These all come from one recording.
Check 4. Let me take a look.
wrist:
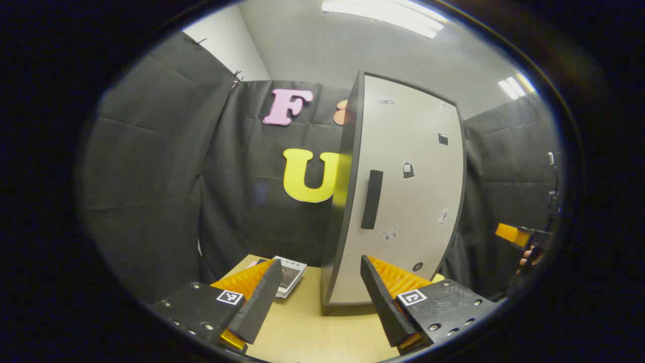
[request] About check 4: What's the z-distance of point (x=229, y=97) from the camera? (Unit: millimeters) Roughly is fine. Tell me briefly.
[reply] 863 mm or so.
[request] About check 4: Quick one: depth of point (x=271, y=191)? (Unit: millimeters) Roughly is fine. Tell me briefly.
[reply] It's about 864 mm away.
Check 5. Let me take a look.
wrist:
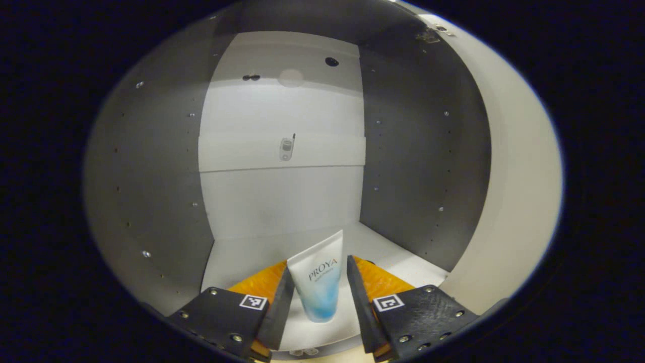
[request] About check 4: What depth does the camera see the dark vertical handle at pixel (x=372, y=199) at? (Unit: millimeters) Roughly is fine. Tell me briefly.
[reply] It's 367 mm away.
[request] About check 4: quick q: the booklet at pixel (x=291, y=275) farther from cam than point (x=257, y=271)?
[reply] yes
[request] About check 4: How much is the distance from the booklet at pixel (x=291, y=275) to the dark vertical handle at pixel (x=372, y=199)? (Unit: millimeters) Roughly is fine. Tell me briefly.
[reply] It's about 522 mm.
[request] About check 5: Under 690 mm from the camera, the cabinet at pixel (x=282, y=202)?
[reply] yes
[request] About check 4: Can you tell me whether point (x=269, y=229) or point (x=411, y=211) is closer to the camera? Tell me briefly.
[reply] Point (x=411, y=211), it seems.
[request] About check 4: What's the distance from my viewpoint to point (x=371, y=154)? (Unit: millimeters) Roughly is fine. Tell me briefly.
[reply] Maybe 379 mm.
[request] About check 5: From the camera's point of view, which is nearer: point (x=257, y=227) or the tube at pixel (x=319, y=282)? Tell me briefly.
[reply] The tube at pixel (x=319, y=282) is the nearer one.
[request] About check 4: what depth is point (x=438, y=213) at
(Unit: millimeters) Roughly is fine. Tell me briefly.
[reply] Roughly 389 mm.
